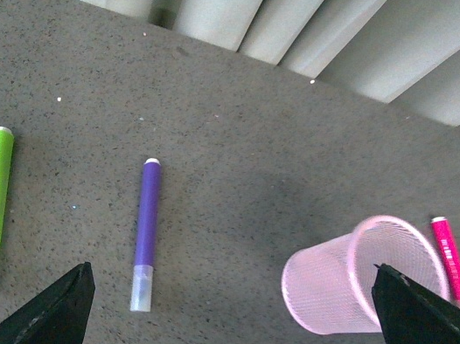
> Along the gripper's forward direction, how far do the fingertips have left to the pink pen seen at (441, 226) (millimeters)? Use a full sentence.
Looking down the gripper's axis, the fingertips are behind the pink pen seen at (441, 226) by 275mm.
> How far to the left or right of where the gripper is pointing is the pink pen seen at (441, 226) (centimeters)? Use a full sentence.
With respect to the gripper tips, the lateral displacement of the pink pen seen at (441, 226) is 28.8cm right.
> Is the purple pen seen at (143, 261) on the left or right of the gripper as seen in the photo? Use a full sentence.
With the gripper as reference, the purple pen seen at (143, 261) sits to the left.
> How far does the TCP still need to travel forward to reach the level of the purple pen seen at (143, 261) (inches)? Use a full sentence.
In the gripper's forward direction, the gap from the tips to the purple pen seen at (143, 261) measures 5.5in.
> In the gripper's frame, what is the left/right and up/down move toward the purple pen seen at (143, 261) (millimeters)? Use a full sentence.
Aligning the claw with the purple pen seen at (143, 261) in the gripper's frame takes 52mm left and 107mm down.
